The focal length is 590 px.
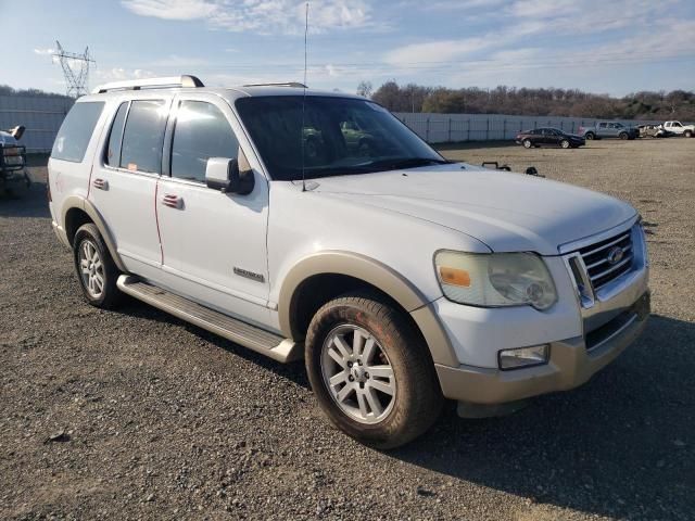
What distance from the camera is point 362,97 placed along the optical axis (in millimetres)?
4906

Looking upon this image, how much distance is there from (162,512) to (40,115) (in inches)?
1141

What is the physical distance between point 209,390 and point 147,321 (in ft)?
5.31

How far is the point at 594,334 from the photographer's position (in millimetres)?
2963

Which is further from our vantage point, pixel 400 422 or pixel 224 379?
pixel 224 379

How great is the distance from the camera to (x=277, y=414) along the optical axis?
3607 mm

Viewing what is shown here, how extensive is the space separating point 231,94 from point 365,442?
242 centimetres

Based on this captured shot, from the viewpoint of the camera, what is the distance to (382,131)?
4.50m

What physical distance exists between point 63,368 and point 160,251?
3.59ft

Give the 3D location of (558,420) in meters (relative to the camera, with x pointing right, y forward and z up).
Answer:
(1.25, 3.48, -0.95)

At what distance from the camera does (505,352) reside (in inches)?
105

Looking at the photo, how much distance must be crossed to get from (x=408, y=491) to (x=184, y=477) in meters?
1.13

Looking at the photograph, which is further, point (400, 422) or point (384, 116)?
point (384, 116)

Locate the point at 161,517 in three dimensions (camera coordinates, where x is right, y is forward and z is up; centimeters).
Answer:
(-85, 269, -118)

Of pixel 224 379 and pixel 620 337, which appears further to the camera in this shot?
pixel 224 379

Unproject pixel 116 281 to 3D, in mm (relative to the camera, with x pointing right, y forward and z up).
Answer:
(-2036, 5188, -187)

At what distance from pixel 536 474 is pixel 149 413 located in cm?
229

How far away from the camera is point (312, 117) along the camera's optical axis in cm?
416

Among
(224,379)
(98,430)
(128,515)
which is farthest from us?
(224,379)

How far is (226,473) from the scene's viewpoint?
9.85 feet

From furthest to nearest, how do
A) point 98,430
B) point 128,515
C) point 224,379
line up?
point 224,379 > point 98,430 > point 128,515

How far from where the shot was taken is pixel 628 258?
3.32 metres

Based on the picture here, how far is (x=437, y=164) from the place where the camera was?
14.4 feet
